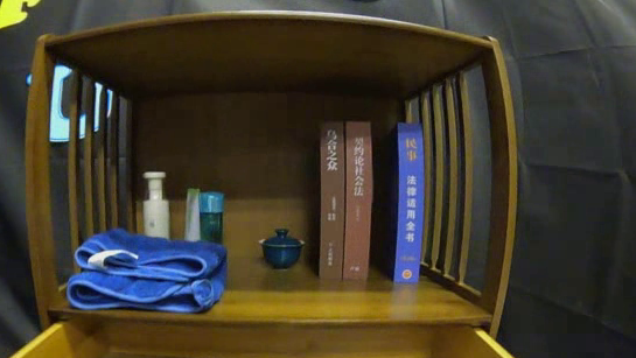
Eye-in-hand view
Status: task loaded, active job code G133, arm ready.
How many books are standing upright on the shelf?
Three books
Is the folded blue towel at (147,269) or the white pump bottle at (155,205) the nearer one? Tell me briefly.
The folded blue towel sits closer.
Along the viewing direction, how far away is the small blue lidded pot at (284,248)? Tell me briefly.
Roughly 59.2 centimetres.
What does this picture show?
A wooden shelf with slatted sides holds a folded blue towel, some bottles, a small lidded pot and several upright books, above an open drawer.
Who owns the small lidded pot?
Can't tell from the photo
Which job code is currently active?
The active job code is G133.
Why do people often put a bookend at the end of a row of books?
It keeps the books from tipping over.
Who's farther from the camera here, the teal cup at (211,217) or the surface at (27,303)? Tell me briefly.
The surface at (27,303) sits farther back.
